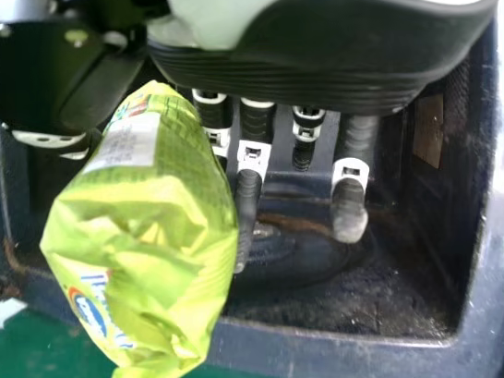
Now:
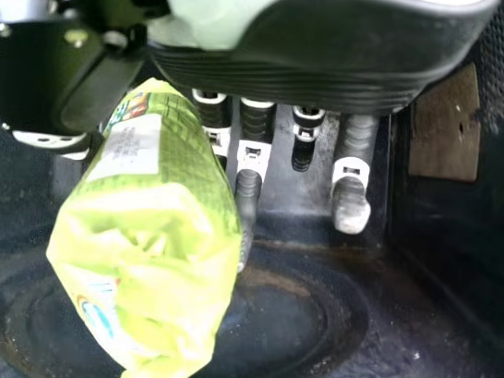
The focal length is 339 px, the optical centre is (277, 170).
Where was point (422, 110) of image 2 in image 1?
[420, 109]
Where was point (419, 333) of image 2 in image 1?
[402, 262]
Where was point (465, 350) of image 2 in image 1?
[425, 273]
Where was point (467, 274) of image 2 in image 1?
[433, 227]
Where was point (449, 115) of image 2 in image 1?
[431, 121]
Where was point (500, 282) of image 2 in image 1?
[444, 233]
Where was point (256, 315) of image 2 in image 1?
[303, 250]
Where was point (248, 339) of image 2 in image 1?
[299, 263]
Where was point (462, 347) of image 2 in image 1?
[425, 271]
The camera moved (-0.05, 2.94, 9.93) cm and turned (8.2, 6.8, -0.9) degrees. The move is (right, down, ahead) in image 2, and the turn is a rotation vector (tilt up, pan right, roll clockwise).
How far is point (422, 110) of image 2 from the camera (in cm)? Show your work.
In image 1: (420, 109)
Lens distortion: too large to triangulate
Depth by eye ≈ 21.6 cm
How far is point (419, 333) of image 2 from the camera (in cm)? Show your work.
In image 1: (402, 262)
Lens distortion: too large to triangulate
Depth by eye ≈ 13.6 cm
